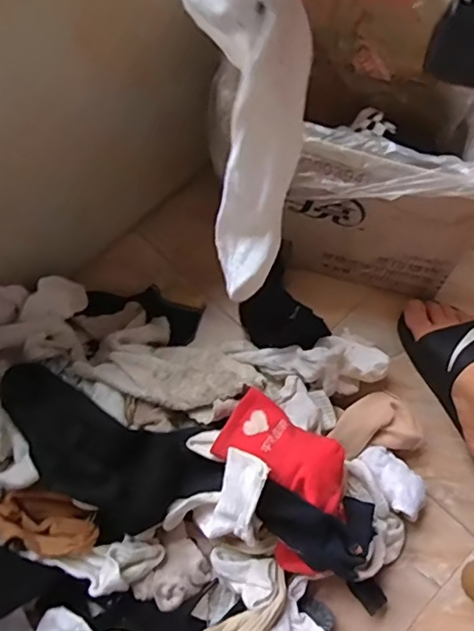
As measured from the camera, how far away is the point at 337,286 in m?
0.738

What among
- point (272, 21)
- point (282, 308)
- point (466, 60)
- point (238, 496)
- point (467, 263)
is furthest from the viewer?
point (467, 263)

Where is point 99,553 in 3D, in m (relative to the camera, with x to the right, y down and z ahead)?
(-0.140, 0.244, 0.553)

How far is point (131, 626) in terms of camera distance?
529 millimetres

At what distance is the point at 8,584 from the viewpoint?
53.5 centimetres

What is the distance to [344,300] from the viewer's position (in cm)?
73.1

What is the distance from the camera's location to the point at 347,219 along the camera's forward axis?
61.4cm

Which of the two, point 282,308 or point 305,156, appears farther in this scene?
point 282,308

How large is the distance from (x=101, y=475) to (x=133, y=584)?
148 mm

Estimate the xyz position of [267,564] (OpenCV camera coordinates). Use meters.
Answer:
(0.031, 0.256, 0.540)

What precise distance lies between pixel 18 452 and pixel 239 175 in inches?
14.49

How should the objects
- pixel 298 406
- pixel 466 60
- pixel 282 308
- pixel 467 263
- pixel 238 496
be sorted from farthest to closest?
pixel 467 263 → pixel 282 308 → pixel 298 406 → pixel 238 496 → pixel 466 60

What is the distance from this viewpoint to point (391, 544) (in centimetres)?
57.5

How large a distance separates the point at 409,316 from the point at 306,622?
0.379 m

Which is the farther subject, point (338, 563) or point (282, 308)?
point (282, 308)

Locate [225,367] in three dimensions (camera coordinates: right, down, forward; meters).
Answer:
(-0.011, 0.059, 0.614)

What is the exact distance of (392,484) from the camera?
573mm

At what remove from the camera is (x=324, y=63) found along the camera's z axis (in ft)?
2.370

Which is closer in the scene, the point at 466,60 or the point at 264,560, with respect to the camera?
the point at 466,60

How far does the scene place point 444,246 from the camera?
603mm

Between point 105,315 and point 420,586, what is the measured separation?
49.0cm

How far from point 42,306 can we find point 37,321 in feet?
0.063

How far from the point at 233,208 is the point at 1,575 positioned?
429 millimetres
